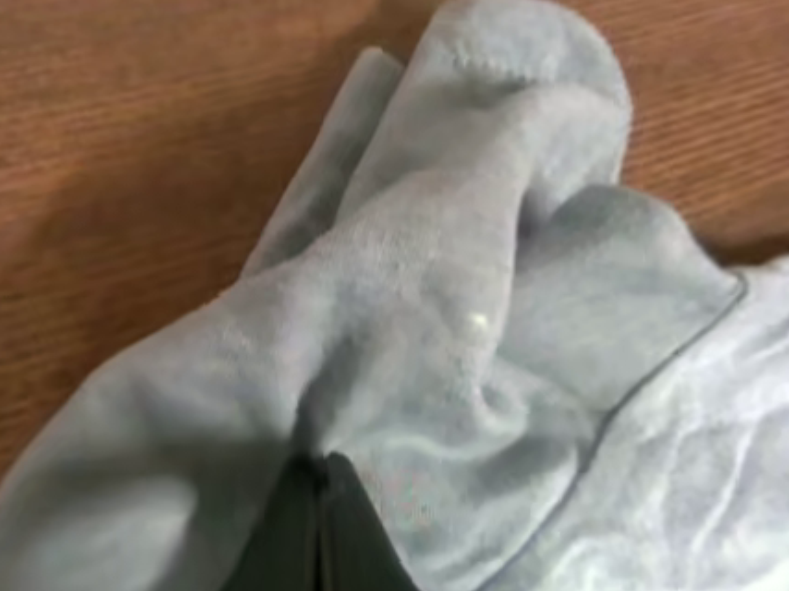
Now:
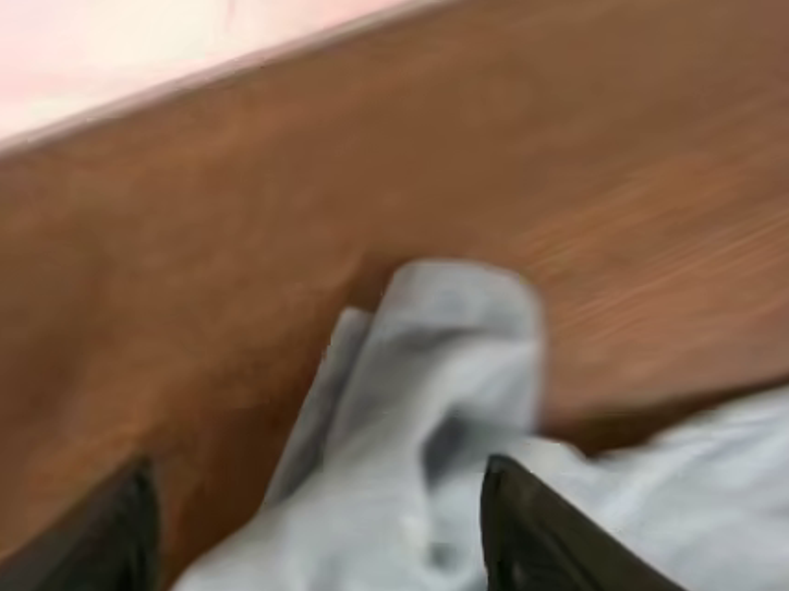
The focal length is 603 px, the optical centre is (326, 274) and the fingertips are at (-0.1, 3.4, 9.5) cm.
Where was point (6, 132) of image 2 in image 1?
out of view
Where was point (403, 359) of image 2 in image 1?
[452, 115]
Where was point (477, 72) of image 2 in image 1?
out of view
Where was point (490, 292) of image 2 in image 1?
[571, 39]
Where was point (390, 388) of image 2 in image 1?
[435, 147]
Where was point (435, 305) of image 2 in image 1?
[500, 47]
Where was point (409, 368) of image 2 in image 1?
[462, 124]
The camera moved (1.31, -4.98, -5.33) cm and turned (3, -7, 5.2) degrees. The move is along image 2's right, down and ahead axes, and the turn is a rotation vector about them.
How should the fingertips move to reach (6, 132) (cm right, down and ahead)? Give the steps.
Match in image 1: out of view, so can't triangulate
Depth ≈ 18.3 cm
Right of the camera = (x - centre x) * depth / focal length = (6 - 326) * 18.3 / 603 = -9.7 cm
Down from the camera = (y - centre y) * depth / focal length = (132 - 274) * 18.3 / 603 = -4.3 cm
Offset = (right, down, depth) - fingertips = (-9.7, -4.3, 18.3) - (-0.1, 3.4, 9.5) = (-9.6, -7.7, 8.8) cm
If I closed now, would that point be between the fingertips? no
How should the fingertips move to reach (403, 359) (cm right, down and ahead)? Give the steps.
Match in image 1: (452, 115)
Lens distortion: small
With the camera's turn undone = (452, 115) rotated by (-3, 7, -5.2) degrees = (515, 130)
Parallax in y = 130 - 359 = -229 px
Pixels from centre = 130 - 274 = -144 px
Depth = (focal length * move down - pixels from centre * move ahead) / parallax = (603 * (-4.98) - (-144) * (-5.33)) / (-229) = (-3002.94 - 767.52) / (-229) = -3770.46 / (-229) = 16.5 cm
Right of the camera = (x - centre x) * depth / focal length = (403 - 326) * 16.5 / 603 = 2.1 cm
Down from the camera = (y - centre y) * depth / focal length = (359 - 274) * 16.5 / 603 = 2.3 cm
Offset = (right, down, depth) - fingertips = (2.1, 2.3, 16.5) - (-0.1, 3.4, 9.5) = (2.2, -1.1, 7.0) cm
If I closed now, would that point be between the fingertips? no
